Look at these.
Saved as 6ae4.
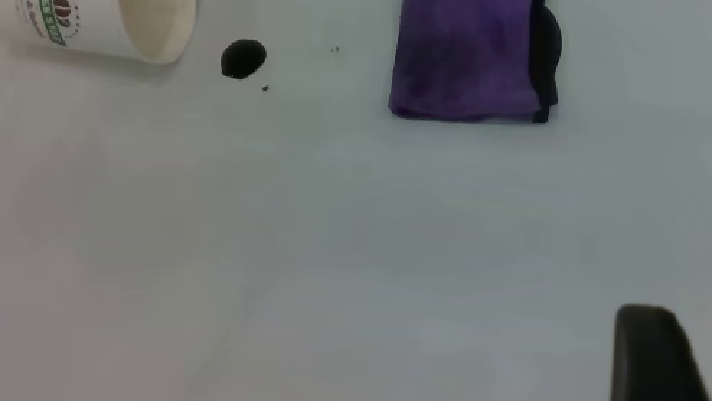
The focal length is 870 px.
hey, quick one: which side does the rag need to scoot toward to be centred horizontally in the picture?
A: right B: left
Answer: B: left
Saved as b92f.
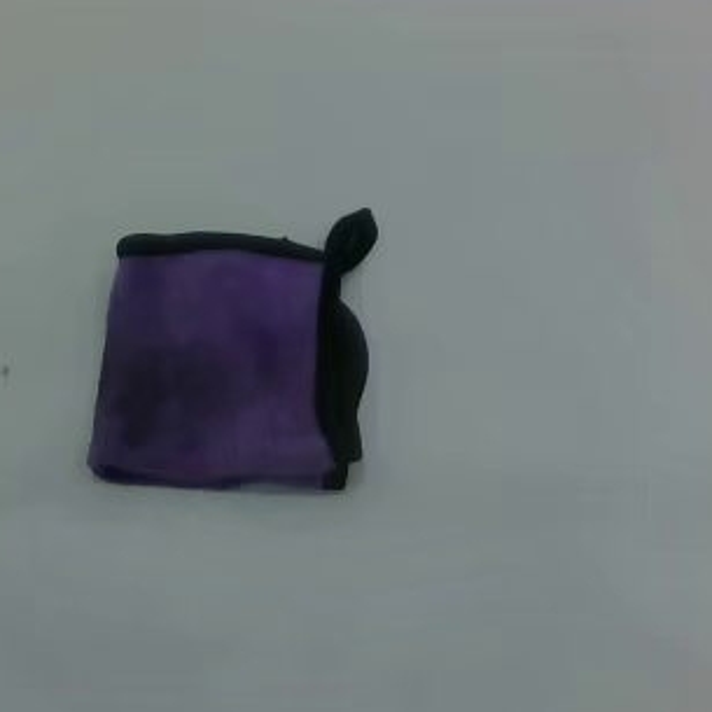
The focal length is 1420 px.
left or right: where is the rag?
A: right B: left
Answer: B: left
